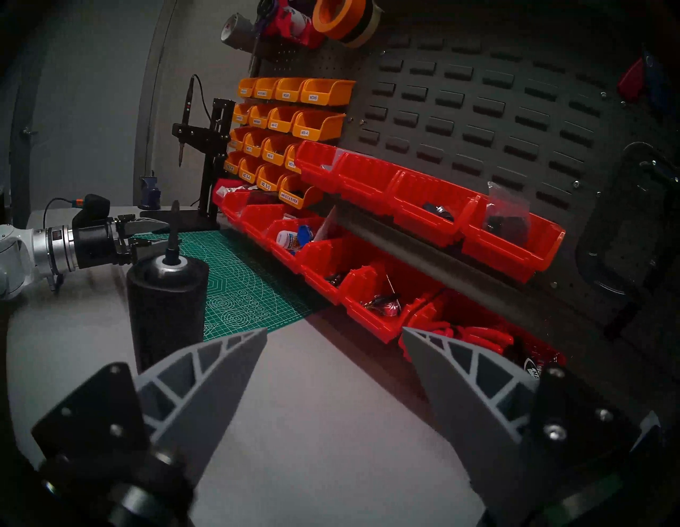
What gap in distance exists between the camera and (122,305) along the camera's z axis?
1.266ft

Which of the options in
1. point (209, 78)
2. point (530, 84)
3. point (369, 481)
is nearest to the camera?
point (369, 481)

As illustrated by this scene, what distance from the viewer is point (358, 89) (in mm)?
540

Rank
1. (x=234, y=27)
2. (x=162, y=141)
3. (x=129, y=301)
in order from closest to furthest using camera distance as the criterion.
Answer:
(x=129, y=301)
(x=234, y=27)
(x=162, y=141)

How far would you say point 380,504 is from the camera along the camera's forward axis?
243 millimetres

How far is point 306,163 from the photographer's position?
0.452 meters

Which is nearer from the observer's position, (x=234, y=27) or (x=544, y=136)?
(x=544, y=136)

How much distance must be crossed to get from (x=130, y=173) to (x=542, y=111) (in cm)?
251.3

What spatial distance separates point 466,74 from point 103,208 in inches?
25.04

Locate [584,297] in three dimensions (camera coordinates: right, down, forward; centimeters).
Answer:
(38.2, 5.4, 33.3)

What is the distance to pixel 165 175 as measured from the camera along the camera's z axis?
1.721m

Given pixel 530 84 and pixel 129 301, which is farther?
pixel 530 84

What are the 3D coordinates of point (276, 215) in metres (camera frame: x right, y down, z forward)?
(-0.141, -0.112, 0.612)

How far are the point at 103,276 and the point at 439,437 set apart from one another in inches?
25.27

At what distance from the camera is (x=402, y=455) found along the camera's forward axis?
306mm

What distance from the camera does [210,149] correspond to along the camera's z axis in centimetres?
67.9

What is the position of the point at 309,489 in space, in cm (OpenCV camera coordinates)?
(-2.8, 24.4, 24.2)

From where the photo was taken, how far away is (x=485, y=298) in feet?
1.439

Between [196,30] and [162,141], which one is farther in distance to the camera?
[162,141]

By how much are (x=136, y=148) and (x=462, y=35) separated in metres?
2.322

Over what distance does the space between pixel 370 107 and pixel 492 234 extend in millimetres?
396

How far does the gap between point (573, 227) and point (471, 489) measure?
1.300ft

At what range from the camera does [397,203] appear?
34.5 centimetres
